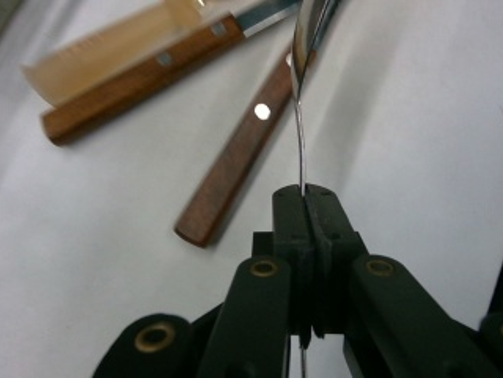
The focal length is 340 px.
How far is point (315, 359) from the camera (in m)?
0.124
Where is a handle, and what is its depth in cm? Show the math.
Position in the image: (80, 115)
Endpoints: (48, 133), (240, 29)
Size in pixels = √((240 − 48)² + (133 − 29)²) = 218 px
Actual size ≈ 9.5 cm
Distance = focal length × actual size ÷ size in pixels = 340 × 9.5 ÷ 218 = 14.8 cm
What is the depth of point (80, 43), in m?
0.149
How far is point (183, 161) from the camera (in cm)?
15.2
